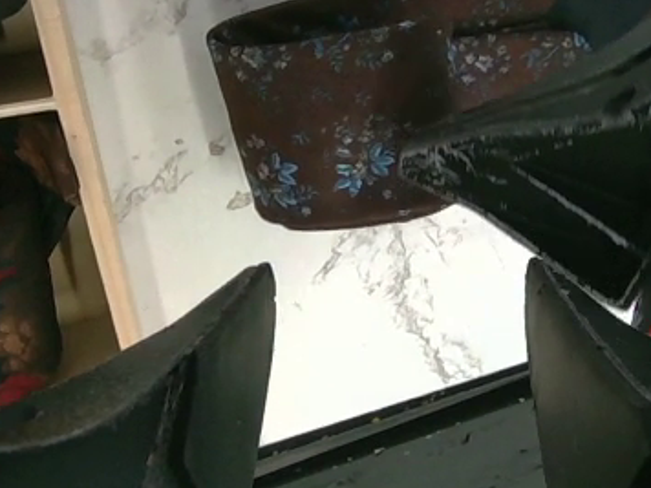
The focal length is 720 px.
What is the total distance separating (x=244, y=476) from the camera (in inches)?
4.81

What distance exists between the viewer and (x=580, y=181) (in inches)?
7.30

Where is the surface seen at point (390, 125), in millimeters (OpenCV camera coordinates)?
(21, -38, 229)

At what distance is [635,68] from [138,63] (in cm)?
16.9

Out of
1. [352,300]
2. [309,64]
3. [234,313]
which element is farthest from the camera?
[352,300]

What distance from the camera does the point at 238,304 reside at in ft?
0.391

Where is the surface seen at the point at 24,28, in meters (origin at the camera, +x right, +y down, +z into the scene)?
(-0.096, -0.070, 0.237)

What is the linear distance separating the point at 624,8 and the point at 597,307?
235 mm

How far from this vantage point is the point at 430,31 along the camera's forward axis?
0.225 metres

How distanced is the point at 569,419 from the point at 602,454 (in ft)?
0.059

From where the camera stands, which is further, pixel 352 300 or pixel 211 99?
pixel 352 300

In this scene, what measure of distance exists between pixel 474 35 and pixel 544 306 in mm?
186

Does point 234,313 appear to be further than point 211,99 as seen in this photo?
No

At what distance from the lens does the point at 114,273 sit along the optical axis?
0.785 feet

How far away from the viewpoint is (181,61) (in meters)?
0.260

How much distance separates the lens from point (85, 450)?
2.58 inches

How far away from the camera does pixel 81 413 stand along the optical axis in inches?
3.16

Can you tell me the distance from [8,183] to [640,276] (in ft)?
0.626

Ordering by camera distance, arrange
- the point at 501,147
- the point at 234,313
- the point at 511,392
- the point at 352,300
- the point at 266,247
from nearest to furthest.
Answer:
1. the point at 234,313
2. the point at 501,147
3. the point at 266,247
4. the point at 352,300
5. the point at 511,392

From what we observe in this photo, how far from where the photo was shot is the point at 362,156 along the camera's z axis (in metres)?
0.235

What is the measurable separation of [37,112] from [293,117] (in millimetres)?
73

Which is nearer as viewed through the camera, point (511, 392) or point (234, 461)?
point (234, 461)

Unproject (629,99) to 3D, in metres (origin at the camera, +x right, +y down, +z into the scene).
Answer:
(0.071, -0.033, 0.158)
